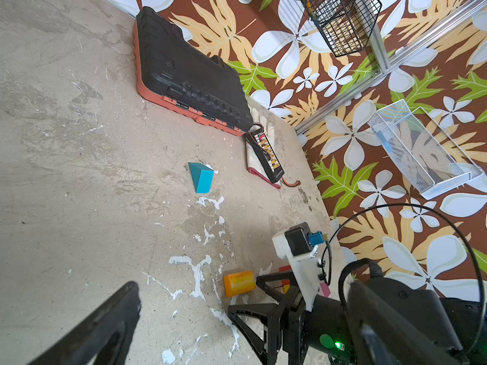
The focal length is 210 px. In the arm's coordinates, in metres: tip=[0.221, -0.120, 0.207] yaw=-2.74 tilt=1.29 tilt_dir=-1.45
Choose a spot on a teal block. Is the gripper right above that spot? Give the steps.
Teal block: at (201, 173)
Going straight down, the gripper lands at: (96, 337)
Error right in the picture ≈ 0.068 m
Error up in the picture ≈ 0.217 m
Picture right, in the arm's axes = (cos(yaw), sin(yaw)) = (cos(-2.74), sin(-2.74)) = (-0.920, -0.391)
Picture up, in the arm's axes = (-sin(yaw), cos(yaw)) = (0.391, -0.920)
Move = error right × picture right + error up × picture up = 0.068 × (-0.920, -0.391) + 0.217 × (0.391, -0.920) = (0.022, -0.226) m
Goal = tip + move = (0.221, -0.120) + (0.022, -0.226) = (0.243, -0.346) m
Length of the move = √(0.022² + (-0.226)²) = 0.227 m
Lined up (within 0.02 m)? 0.227 ≥ 0.02, so no
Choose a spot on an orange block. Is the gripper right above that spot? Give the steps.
Orange block: at (239, 282)
Going straight down, the gripper lands at: (96, 337)
Error right in the picture ≈ 0.172 m
Error up in the picture ≈ 0.074 m
Picture right, in the arm's axes = (cos(yaw), sin(yaw)) = (cos(-2.74), sin(-2.74)) = (-0.920, -0.391)
Picture up, in the arm's axes = (-sin(yaw), cos(yaw)) = (0.391, -0.920)
Move = error right × picture right + error up × picture up = 0.172 × (-0.920, -0.391) + 0.074 × (0.391, -0.920) = (-0.129, -0.135) m
Goal = tip + move = (0.221, -0.120) + (-0.129, -0.135) = (0.092, -0.255) m
Length of the move = √((-0.129)² + (-0.135)²) = 0.187 m
Lined up (within 0.02 m)? 0.187 ≥ 0.02, so no
